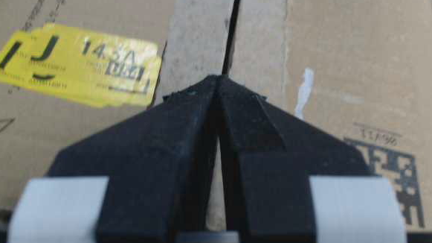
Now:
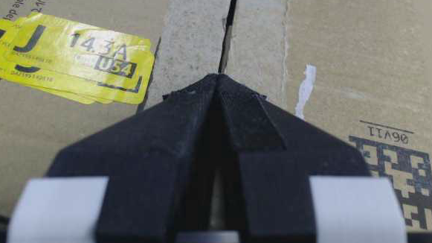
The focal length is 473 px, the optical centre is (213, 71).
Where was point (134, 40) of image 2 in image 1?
[142, 45]
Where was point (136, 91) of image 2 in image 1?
[144, 93]
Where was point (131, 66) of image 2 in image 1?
[140, 70]
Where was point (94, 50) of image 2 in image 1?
[104, 56]
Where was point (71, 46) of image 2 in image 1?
[83, 54]
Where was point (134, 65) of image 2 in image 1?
[142, 68]
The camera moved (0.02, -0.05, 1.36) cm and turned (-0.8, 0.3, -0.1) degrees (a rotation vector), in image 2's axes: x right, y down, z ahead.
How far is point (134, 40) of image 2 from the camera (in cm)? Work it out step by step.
In image 1: (142, 45)
Lens distortion: small
Without the rotation = (142, 45) rotated by (0.8, -0.3, 0.1) degrees = (139, 38)
Parallax in x = 139 - 134 = 5 px, too small to triangulate
Estimated depth ≈ 16.9 cm
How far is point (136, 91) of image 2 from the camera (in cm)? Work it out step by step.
In image 1: (144, 93)
Lens distortion: small
Without the rotation = (144, 93) rotated by (0.8, -0.3, 0.1) degrees = (141, 86)
Parallax in x = 141 - 136 = 5 px, too small to triangulate
Estimated depth ≈ 16.1 cm
